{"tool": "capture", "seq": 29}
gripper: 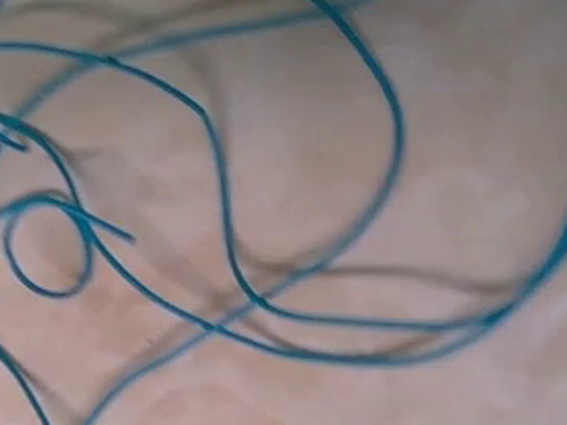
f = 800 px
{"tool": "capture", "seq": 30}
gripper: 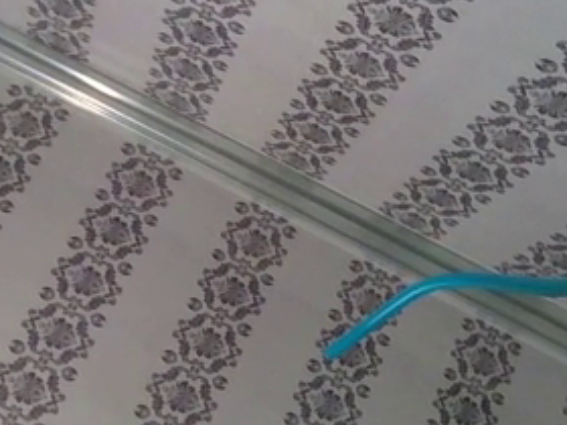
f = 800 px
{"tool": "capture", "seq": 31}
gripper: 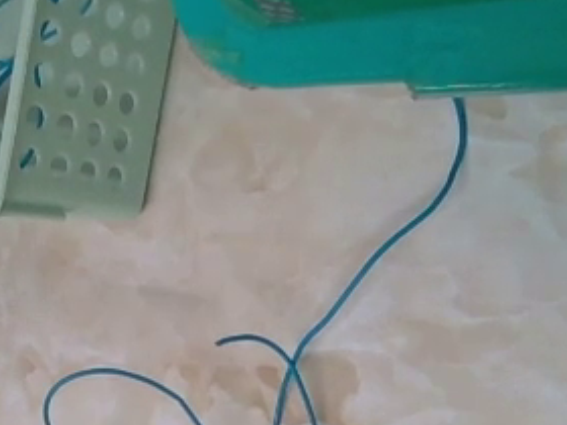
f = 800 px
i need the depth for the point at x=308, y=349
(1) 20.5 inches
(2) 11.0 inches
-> 2
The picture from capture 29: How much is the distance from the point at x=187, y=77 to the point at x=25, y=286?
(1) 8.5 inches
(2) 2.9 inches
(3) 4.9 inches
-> 2
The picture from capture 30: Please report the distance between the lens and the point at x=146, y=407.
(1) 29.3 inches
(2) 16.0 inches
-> 1
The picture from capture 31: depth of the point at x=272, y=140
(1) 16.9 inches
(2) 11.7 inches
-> 2
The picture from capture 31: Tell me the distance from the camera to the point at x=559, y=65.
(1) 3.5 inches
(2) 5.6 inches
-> 2
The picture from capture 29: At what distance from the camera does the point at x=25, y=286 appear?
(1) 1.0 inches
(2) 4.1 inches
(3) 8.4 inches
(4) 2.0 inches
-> 3
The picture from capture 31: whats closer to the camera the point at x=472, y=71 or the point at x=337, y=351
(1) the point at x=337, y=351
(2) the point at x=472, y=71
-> 2
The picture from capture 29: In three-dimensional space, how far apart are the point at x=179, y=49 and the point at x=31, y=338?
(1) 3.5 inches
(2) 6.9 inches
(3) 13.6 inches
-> 1
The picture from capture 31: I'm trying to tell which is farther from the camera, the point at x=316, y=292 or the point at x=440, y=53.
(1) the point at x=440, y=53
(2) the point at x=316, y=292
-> 2
